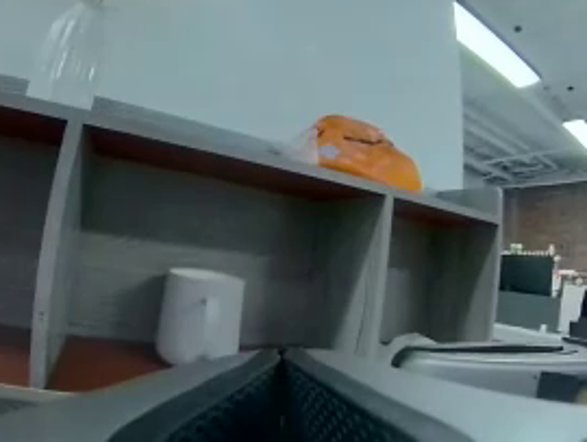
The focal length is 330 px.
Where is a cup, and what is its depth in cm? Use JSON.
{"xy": [201, 314], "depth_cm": 29.0}
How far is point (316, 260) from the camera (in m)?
0.442
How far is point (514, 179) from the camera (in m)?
4.768
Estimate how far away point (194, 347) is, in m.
0.286
